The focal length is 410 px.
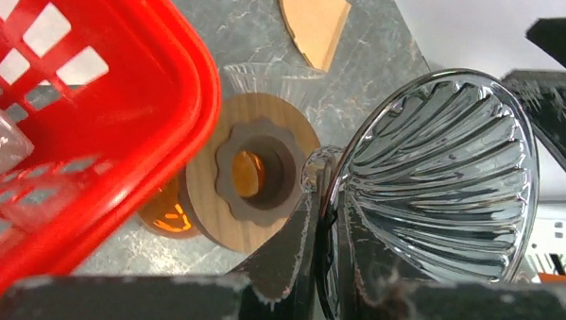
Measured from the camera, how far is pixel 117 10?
0.122 metres

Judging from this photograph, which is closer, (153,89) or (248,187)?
(153,89)

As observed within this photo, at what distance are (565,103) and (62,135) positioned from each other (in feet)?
0.716

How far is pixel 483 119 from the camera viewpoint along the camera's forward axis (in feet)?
0.494

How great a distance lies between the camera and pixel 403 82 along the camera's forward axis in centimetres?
57.1

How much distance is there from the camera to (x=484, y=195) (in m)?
0.166

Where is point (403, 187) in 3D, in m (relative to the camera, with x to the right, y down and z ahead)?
(0.051, 0.012, 0.168)

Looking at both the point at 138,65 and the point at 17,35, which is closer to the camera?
the point at 138,65

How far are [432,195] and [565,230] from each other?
30.6 cm

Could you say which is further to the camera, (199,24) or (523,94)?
(199,24)

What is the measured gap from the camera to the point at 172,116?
125 millimetres

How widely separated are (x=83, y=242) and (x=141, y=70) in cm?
5.5

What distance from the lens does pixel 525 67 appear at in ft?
1.865

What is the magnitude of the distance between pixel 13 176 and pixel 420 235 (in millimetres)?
189

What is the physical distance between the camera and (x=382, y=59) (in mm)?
548

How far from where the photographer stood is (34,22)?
0.151m

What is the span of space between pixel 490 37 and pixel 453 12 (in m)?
0.068

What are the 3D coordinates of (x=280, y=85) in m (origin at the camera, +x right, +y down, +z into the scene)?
(-0.002, -0.081, 0.443)

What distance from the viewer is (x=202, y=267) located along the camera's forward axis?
37.8 centimetres

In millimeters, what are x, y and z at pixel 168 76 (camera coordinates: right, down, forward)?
(-34, -25, 128)

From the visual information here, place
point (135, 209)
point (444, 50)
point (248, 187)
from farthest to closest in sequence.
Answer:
point (444, 50), point (248, 187), point (135, 209)

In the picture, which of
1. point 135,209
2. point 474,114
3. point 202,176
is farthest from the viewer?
point 202,176

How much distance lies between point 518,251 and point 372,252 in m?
0.115
